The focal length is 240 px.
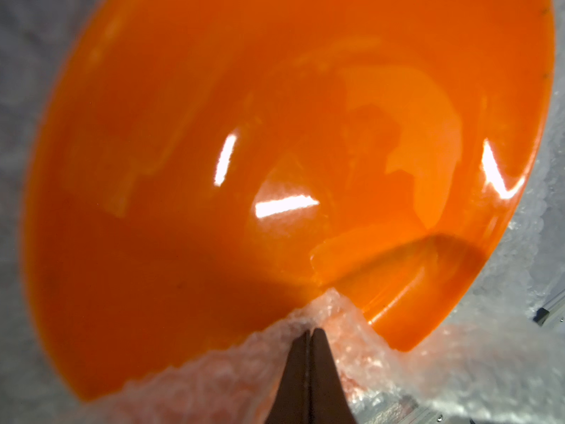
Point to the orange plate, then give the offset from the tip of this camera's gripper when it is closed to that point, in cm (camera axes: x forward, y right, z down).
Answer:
[219, 184], offset (-3.3, -2.4, -5.6)

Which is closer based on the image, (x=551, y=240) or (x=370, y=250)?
(x=370, y=250)

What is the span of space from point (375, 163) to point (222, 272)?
0.059m

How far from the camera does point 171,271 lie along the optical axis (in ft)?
0.229

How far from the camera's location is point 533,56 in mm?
77

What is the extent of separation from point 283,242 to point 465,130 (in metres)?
0.078

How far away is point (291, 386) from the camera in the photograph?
6.7cm

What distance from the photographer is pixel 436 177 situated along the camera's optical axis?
89 millimetres

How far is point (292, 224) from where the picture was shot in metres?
0.077

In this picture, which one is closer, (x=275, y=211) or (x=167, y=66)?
(x=167, y=66)

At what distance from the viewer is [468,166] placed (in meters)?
0.093

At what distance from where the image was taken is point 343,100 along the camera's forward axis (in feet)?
0.212

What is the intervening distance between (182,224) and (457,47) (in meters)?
0.092

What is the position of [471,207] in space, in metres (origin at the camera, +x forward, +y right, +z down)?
(0.105, 0.089, -0.002)

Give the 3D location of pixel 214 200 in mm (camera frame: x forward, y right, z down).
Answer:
(65, -18, -3)

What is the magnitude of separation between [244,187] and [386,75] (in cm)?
5.0

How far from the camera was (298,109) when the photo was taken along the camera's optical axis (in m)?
0.062
